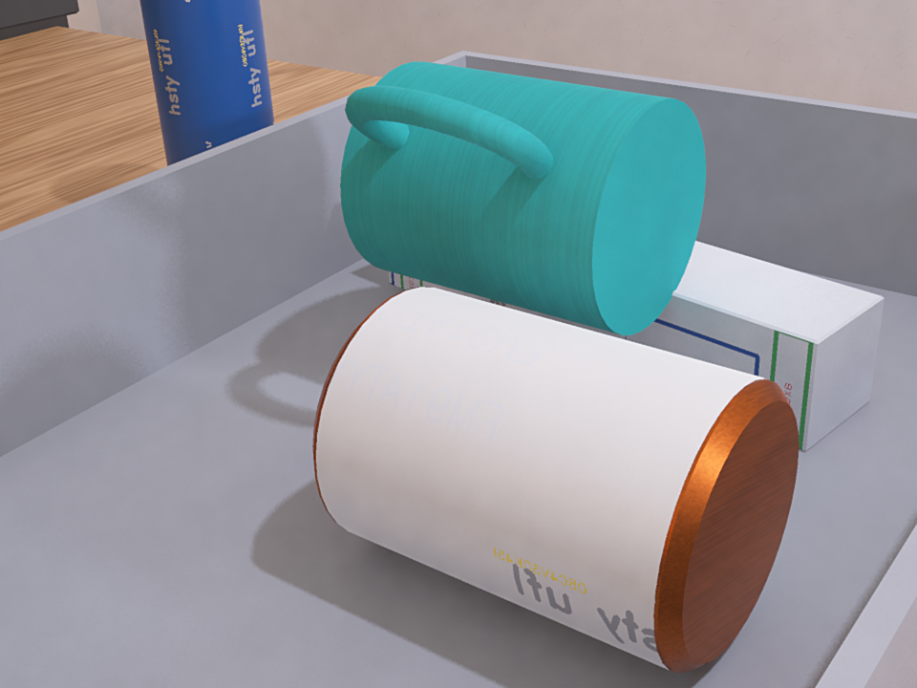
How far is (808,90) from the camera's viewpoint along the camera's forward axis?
83.9 cm

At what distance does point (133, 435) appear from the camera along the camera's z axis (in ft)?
1.343

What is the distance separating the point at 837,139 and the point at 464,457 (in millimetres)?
258

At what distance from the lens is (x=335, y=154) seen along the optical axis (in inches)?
19.76

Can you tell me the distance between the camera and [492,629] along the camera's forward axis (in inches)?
12.40

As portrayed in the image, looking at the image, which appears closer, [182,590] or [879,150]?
[182,590]

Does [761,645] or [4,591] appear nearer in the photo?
[761,645]

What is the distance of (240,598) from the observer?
33.0cm

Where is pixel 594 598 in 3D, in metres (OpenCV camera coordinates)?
(0.031, 0.058, 0.273)

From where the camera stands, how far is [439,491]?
292mm

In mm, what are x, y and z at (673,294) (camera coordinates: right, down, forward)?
(72, -16, 397)

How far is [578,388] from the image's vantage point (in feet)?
0.926

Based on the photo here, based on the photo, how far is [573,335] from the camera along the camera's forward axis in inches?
11.89

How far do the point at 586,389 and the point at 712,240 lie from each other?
0.851ft

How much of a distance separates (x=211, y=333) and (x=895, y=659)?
317 mm

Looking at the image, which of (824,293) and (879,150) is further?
(879,150)

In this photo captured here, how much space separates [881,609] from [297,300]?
0.329 m

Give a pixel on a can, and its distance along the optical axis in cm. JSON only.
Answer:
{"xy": [561, 469], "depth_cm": 27.3}
